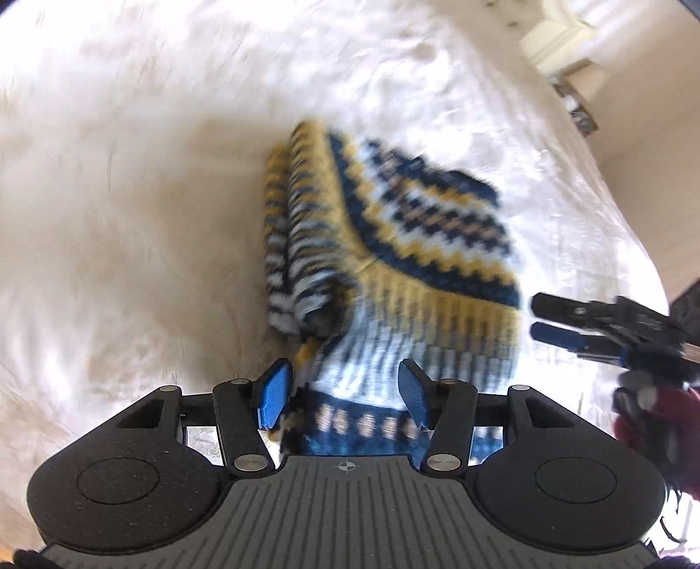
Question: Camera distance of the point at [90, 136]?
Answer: Looks like 0.147 m.

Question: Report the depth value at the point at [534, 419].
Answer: The depth is 0.077 m.

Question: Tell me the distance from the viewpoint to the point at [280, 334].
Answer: It's 0.170 m away.

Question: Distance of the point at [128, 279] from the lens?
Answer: The point at [128, 279] sits about 0.135 m away.

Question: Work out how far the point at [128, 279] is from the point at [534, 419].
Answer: It comes to 0.178 m.

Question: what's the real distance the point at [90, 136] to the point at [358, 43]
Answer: 0.365 m or so.

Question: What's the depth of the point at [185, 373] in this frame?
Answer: 0.141 m or so.

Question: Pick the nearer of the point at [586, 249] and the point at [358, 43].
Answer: The point at [358, 43] is closest.

